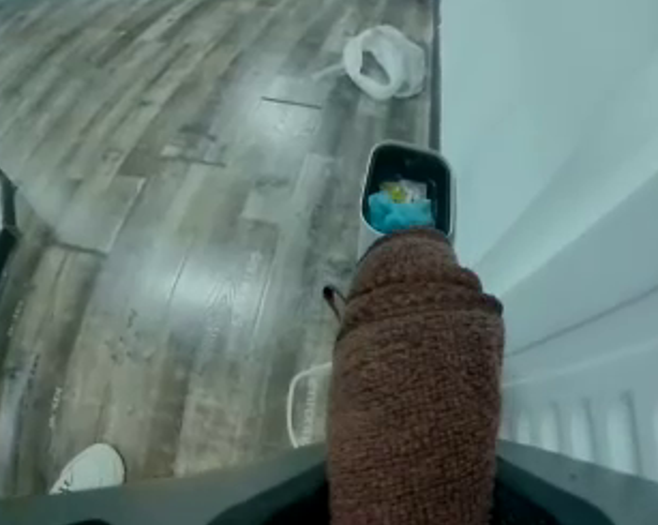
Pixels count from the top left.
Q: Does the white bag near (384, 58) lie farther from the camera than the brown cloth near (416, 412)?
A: yep
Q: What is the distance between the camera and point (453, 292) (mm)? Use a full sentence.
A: Relative to the camera, point (453, 292) sits at a depth of 69 millimeters.
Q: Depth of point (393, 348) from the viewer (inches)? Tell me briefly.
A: Point (393, 348) appears at a camera distance of 2.6 inches.
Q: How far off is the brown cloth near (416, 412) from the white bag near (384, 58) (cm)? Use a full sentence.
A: The distance separating the white bag near (384, 58) and the brown cloth near (416, 412) is roughly 126.2 centimeters.
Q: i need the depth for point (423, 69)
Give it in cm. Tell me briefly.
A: From the lens, point (423, 69) is about 105.0 centimeters away.
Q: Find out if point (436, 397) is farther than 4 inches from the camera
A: nope
